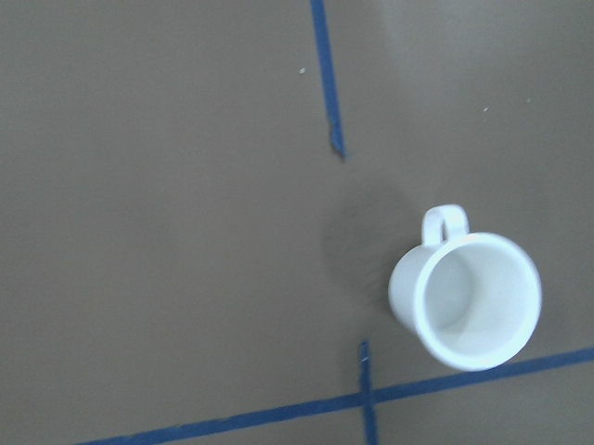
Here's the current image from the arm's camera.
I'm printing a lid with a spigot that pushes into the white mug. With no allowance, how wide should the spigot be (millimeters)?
About 79 mm

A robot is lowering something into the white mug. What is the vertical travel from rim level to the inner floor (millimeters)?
About 48 mm

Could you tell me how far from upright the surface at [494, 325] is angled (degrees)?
About 26°

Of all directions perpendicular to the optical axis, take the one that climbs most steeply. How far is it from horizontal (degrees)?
About 7°

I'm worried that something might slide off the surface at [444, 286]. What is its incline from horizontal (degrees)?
About 7°

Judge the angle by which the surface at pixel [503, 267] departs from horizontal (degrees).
About 65°

